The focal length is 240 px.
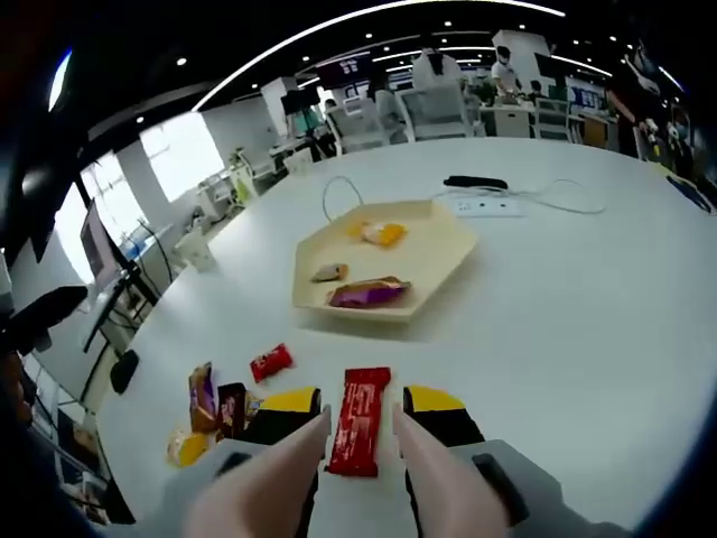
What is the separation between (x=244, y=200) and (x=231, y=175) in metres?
0.49

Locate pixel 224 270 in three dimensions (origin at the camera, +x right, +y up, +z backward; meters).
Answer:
(-0.266, 0.014, -0.404)

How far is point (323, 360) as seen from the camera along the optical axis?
0.20 meters

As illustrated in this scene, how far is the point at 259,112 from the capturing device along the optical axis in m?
4.55

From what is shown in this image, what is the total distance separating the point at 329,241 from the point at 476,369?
0.24 m

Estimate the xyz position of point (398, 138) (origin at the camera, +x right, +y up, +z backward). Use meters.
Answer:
(0.305, 1.183, -1.749)

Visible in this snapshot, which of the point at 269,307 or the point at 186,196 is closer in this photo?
the point at 269,307

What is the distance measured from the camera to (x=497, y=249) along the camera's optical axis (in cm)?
24.0

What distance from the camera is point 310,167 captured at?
87.2 centimetres

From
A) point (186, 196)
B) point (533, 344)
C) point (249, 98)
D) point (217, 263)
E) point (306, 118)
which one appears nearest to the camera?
point (533, 344)

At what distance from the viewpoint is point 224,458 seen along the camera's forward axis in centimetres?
4.2

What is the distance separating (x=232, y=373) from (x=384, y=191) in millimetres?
408

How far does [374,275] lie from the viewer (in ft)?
0.85

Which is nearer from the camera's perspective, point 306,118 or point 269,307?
point 269,307

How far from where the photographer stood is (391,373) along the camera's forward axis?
0.17 meters

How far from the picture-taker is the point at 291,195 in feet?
2.06

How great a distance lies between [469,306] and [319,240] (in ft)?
0.68

